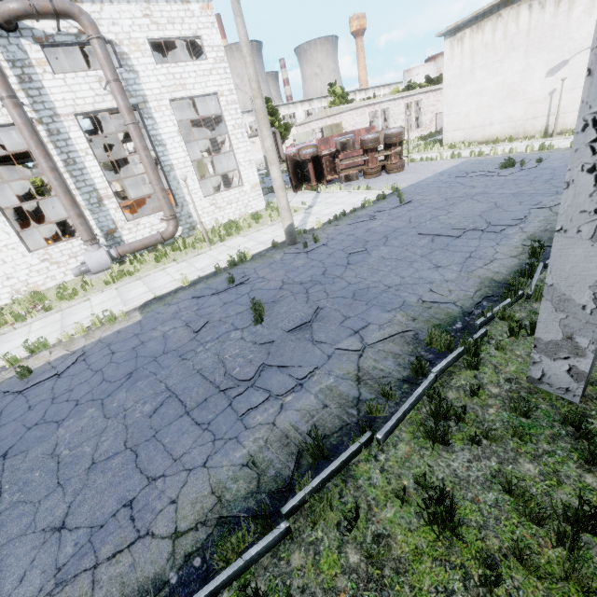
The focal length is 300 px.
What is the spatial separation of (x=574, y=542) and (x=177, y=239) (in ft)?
59.5

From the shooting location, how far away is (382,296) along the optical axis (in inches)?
291

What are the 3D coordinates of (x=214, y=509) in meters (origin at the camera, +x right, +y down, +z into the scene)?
(-1.08, 2.70, 3.82)

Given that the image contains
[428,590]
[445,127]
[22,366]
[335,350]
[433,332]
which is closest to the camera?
[428,590]

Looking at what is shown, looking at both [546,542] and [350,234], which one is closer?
[546,542]

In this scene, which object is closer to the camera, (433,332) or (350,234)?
(433,332)

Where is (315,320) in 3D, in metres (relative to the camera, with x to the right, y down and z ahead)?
(0.41, 0.52, 7.10)

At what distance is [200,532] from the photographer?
3629mm

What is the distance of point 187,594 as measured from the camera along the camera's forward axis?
10.3ft

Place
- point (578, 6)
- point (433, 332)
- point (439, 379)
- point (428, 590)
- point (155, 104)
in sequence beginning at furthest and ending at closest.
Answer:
1. point (578, 6)
2. point (155, 104)
3. point (433, 332)
4. point (439, 379)
5. point (428, 590)

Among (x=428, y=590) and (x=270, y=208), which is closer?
(x=428, y=590)

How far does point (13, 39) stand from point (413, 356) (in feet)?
62.7

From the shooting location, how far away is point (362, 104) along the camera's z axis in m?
33.7

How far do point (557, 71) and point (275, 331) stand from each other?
2576 centimetres

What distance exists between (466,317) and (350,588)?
16.0ft

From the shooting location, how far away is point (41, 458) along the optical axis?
522 centimetres

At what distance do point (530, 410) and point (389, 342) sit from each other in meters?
2.40

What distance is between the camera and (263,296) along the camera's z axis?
884 centimetres

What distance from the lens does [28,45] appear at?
12.4 meters

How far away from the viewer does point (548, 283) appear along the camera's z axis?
3.63 m

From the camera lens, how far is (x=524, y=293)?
6258mm

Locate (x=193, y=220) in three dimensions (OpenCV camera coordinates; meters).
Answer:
(-6.38, -4.73, 18.14)

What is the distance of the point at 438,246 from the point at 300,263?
4421mm
